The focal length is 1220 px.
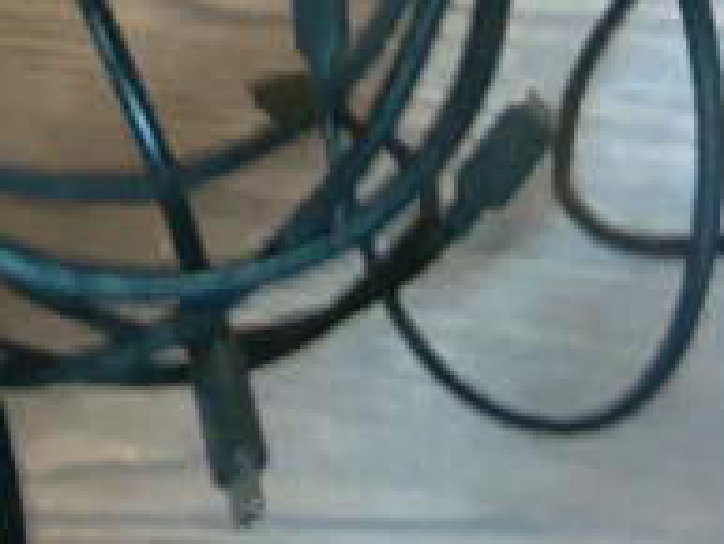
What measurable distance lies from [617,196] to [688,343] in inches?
1.85

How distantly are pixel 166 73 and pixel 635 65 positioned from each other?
148 mm

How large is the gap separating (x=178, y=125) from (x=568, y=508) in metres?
0.173

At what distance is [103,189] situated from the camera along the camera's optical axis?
410mm

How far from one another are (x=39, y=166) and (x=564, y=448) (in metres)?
0.197

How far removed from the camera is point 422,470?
0.407 m

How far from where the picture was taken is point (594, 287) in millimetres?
396

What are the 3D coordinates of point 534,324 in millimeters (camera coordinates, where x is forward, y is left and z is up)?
(399, -50, -15)

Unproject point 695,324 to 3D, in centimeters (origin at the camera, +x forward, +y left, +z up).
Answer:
(39.1, -9.3, -1.4)

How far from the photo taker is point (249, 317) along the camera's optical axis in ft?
1.362

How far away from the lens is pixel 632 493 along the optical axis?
1.300 feet

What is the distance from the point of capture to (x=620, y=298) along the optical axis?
1.296 ft

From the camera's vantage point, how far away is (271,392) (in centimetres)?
41.4

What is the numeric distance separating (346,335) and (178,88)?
101 mm

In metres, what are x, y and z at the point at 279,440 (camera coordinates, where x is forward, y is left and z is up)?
(0.415, 0.029, -0.056)

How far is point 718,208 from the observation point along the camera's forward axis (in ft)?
1.278

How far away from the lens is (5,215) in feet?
1.408
